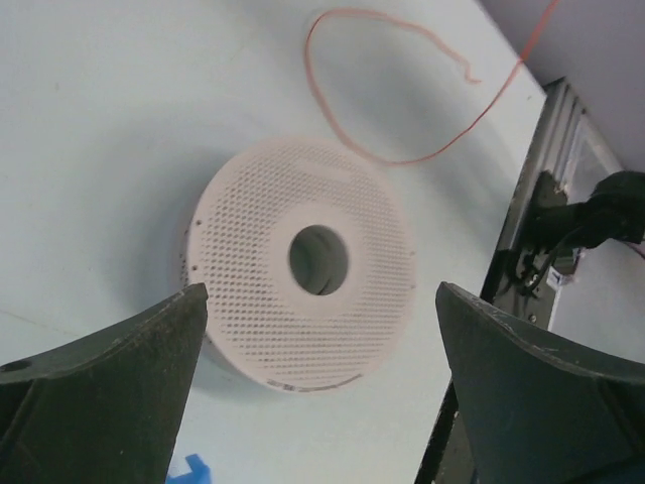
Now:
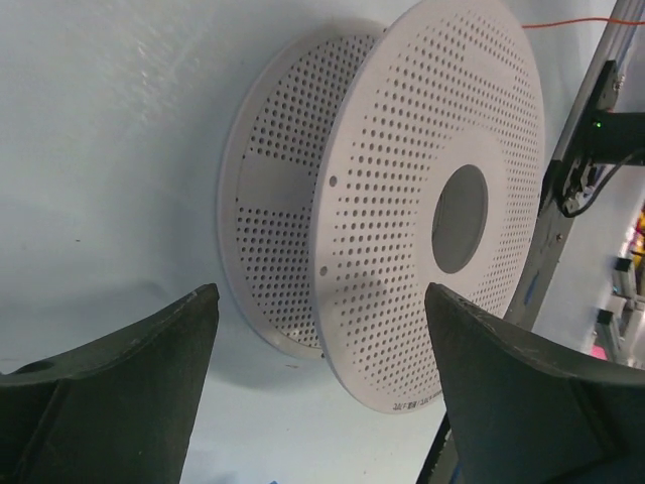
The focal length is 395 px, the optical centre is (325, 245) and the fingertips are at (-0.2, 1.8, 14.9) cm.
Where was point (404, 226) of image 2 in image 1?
[258, 253]
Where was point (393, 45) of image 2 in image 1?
[236, 161]
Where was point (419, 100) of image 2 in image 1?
[260, 186]
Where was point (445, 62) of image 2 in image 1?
[280, 168]
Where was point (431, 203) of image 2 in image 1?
[283, 243]
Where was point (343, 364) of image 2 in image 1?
[222, 343]
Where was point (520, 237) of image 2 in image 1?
[395, 282]
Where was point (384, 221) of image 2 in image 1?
[239, 248]
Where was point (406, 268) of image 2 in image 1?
[263, 279]
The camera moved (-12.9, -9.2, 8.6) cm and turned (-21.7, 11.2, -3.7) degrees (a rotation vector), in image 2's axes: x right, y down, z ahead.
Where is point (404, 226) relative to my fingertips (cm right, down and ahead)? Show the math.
Same point in image 1: (258, 253)
Lens distortion: small
Corrected for the turn = (258, 253) rotated by (21.7, -11.2, 3.7) degrees = (171, 85)
Shift in x = 171 - 404 = -233 px
Pixels from centre = 171 - 325 = -154 px
Depth = (focal length · move right - pixels from centre · move ahead) / shift = (395 · (-12.9) - (-154) · 8.6) / (-233) = (-5095.5 - (-1324.4)) / (-233) = -3771.1 / (-233) = 16.2 cm
Right of the camera = (x - centre x) · depth / focal length = (404 - 325) · 16.2 / 395 = 3.2 cm
Down from the camera = (y - centre y) · depth / focal length = (226 - 245) · 16.2 / 395 = -0.8 cm
From the fingertips = (right, down, depth) - fingertips = (3.2, -0.8, 16.2) - (-0.2, 1.8, 14.9) = (3.4, -2.6, 1.3) cm
Between the fingers? no
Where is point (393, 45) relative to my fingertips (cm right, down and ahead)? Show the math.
Same point in image 1: (236, 161)
Lens distortion: small
Corrected for the turn = (236, 161) rotated by (21.7, -11.2, 3.7) degrees = (136, -44)
Shift in x = 136 - 393 = -257 px
Pixels from centre = 136 - 325 = -189 px
Depth = (focal length · move right - pixels from centre · move ahead) / shift = (395 · (-12.9) - (-189) · 8.6) / (-257) = (-5095.5 - (-1625.4)) / (-257) = -3470.1 / (-257) = 13.5 cm
Right of the camera = (x - centre x) · depth / focal length = (393 - 325) · 13.5 / 395 = 2.3 cm
Down from the camera = (y - centre y) · depth / focal length = (45 - 245) · 13.5 / 395 = -6.8 cm
From the fingertips = (right, down, depth) - fingertips = (2.3, -6.8, 13.5) - (-0.2, 1.8, 14.9) = (2.5, -8.6, -1.4) cm
Between the fingers? no
